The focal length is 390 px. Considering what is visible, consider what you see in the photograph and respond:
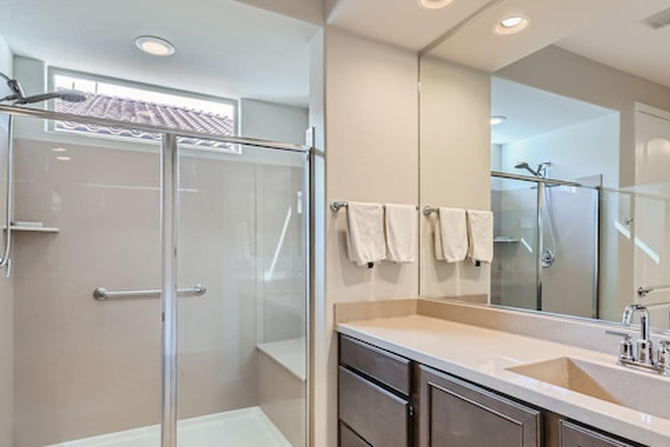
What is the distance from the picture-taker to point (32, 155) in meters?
2.36

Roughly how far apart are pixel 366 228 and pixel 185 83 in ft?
5.85

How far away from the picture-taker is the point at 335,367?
1.98 metres

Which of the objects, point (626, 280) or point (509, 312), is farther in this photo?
point (509, 312)

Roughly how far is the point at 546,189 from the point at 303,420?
177 centimetres

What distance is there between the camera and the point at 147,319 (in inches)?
103

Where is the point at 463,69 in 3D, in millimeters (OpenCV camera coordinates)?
(726, -860, 2267)

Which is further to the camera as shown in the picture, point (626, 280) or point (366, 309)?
point (366, 309)

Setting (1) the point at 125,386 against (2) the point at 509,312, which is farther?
(1) the point at 125,386

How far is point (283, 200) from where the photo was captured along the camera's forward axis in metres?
2.56

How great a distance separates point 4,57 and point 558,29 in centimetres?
289

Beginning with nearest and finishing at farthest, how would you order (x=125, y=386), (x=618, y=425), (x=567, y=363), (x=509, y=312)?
(x=618, y=425) < (x=567, y=363) < (x=509, y=312) < (x=125, y=386)

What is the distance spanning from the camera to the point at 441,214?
222 centimetres

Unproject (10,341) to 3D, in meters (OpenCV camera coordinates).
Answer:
(-1.86, 0.68, 2.22)

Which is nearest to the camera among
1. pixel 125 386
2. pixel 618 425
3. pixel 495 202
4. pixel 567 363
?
pixel 618 425

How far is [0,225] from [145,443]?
1.52 m

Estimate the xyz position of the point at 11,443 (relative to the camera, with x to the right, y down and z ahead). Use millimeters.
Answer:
(-1862, 1275, 2189)

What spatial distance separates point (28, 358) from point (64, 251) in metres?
0.66

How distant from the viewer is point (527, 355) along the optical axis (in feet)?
4.53

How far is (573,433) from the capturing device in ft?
2.99

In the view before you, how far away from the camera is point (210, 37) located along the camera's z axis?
87.3 inches

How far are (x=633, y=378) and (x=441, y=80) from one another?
176 cm

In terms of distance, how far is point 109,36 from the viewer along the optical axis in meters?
2.22
